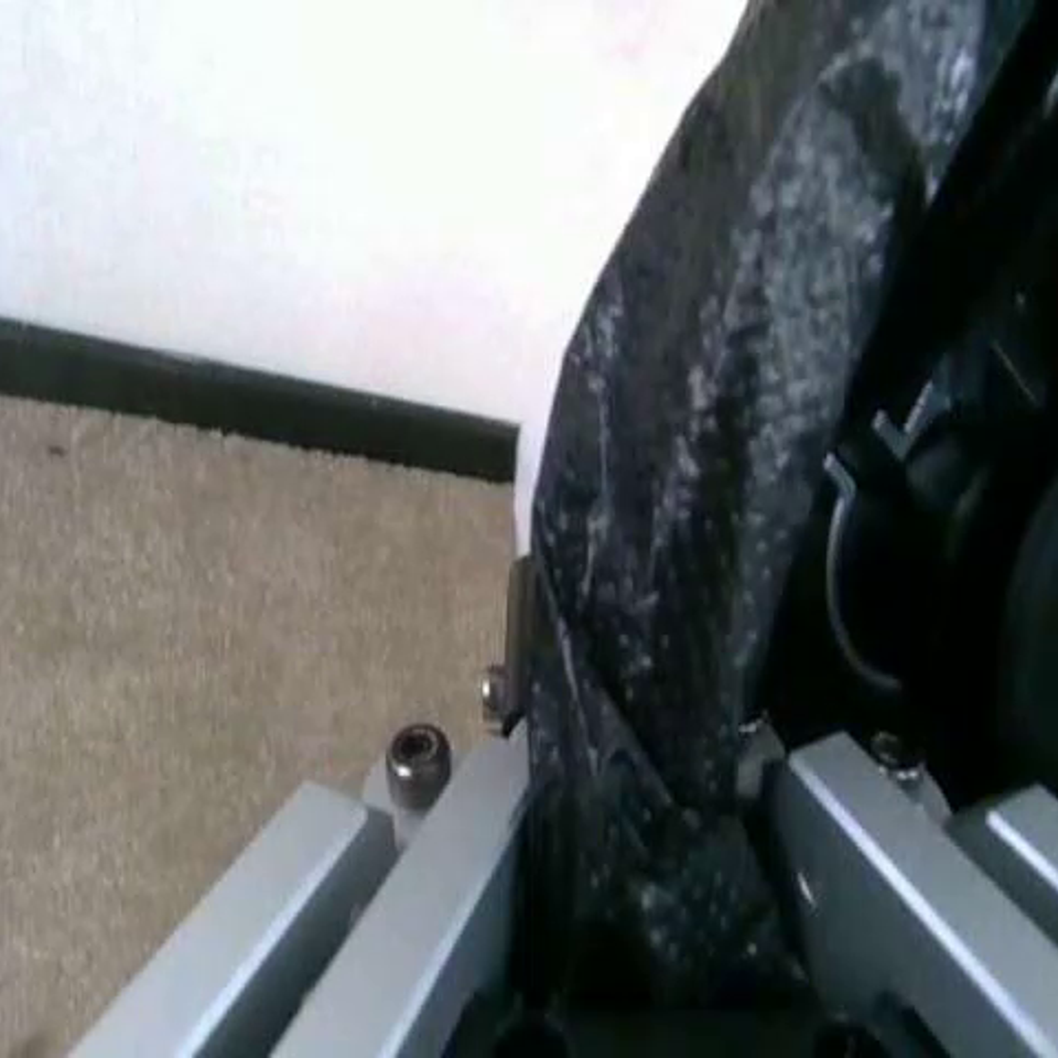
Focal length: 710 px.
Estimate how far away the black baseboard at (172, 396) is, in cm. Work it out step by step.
Real span ≈ 4.2 cm
Opposite edges: (168, 420), (181, 358)
Span in the image = sqrt((181 - 168)^2 + (420 - 358)^2) = 63 px
Distance from the camera = focal length * real span / span in the image = 710 * 4.2 / 63 = 47.3 cm
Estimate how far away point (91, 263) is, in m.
0.432
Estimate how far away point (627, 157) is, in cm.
43.4
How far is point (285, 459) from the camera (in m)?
0.551
